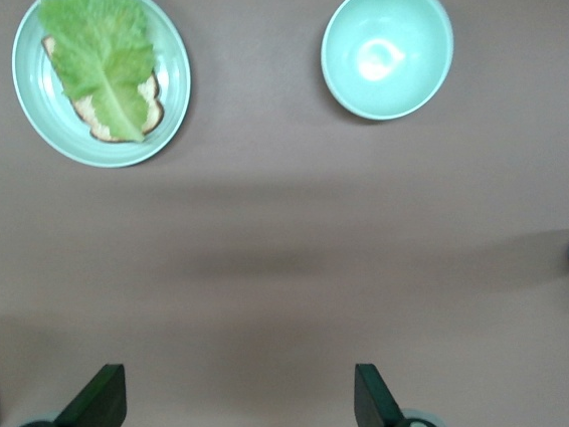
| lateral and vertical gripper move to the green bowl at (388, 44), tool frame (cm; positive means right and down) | [+15, -24] |
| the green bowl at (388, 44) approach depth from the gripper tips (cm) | 29 |
